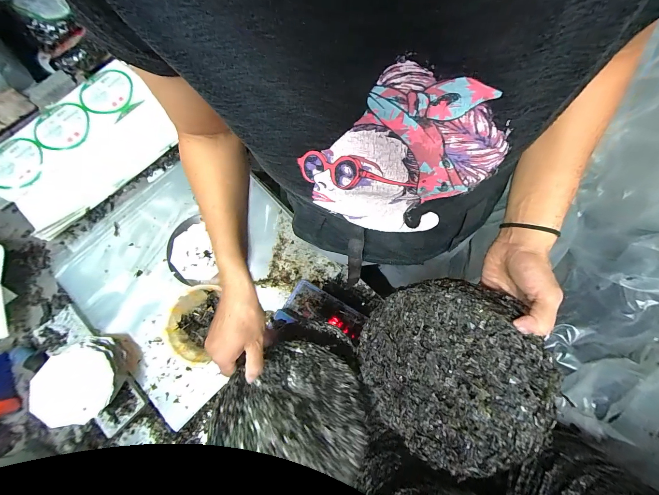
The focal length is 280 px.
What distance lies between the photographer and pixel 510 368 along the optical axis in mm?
274

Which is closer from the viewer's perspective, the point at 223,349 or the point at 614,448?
the point at 223,349

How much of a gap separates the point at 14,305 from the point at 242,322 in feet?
2.75

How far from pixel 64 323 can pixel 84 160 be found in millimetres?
498

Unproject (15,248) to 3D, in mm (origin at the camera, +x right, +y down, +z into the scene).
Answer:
(-882, 2, 790)

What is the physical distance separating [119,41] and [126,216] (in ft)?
2.46

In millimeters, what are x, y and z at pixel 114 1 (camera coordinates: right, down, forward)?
(-120, -138, 157)

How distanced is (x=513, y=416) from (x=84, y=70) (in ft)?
4.45

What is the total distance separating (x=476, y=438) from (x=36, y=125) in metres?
1.31

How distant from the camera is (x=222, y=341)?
0.34 metres

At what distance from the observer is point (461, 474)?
29.8 cm

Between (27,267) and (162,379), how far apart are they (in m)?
0.52

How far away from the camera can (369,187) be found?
0.24 m

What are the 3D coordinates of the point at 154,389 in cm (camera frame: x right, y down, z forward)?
(-42.3, 34.3, 68.1)

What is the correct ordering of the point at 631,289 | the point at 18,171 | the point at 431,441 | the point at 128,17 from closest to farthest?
1. the point at 128,17
2. the point at 431,441
3. the point at 631,289
4. the point at 18,171

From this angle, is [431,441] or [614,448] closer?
[431,441]

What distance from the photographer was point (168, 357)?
2.283ft

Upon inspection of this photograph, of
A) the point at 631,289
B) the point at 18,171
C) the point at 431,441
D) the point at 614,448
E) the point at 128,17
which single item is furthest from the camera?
the point at 18,171

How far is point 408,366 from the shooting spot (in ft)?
1.14

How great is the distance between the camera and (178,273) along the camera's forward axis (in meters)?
0.70

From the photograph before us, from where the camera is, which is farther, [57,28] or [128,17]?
[57,28]

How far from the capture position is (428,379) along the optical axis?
0.33 metres

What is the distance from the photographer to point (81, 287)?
0.76m
